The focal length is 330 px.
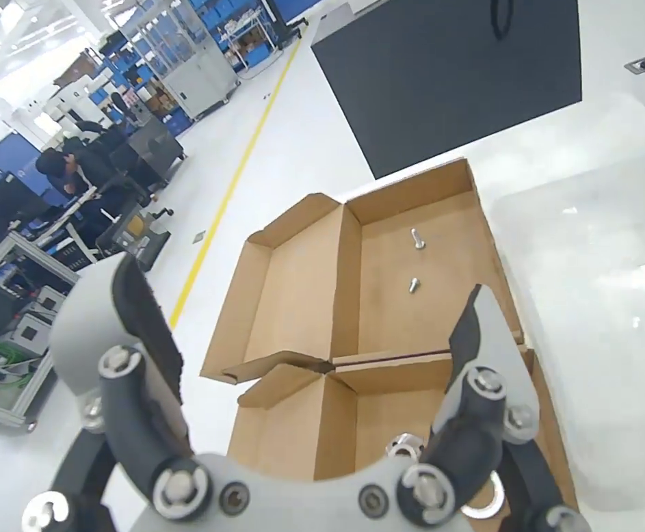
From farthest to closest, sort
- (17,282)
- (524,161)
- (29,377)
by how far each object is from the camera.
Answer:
1. (17,282)
2. (29,377)
3. (524,161)

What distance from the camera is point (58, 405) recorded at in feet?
6.966

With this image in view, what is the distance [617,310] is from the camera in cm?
34.9

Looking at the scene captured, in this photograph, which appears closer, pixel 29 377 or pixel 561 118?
pixel 561 118

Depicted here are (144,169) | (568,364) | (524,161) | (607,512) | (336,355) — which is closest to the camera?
(607,512)

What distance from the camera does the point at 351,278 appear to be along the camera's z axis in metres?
0.534

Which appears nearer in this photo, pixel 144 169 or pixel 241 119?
pixel 144 169

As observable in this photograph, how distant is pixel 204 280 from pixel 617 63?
264.6 centimetres

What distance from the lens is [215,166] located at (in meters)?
3.652

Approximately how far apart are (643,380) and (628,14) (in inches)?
106.74

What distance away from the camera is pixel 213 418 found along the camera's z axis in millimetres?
1367

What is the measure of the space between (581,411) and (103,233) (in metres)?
3.309

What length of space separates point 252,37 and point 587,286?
6.887 meters

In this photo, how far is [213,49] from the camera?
5.122 m

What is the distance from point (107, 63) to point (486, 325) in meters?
7.342

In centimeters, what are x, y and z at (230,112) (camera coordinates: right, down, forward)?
(-142.7, -237.9, 497.8)

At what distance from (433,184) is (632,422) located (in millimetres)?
399

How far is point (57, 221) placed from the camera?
241.6 cm

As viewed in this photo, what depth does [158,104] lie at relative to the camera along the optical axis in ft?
18.043

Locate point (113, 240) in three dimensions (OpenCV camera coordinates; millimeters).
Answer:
(-1696, -210, 2531)

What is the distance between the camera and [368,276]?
21.78 inches

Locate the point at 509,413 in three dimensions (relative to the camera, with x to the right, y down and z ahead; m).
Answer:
(0.047, 0.037, 0.083)
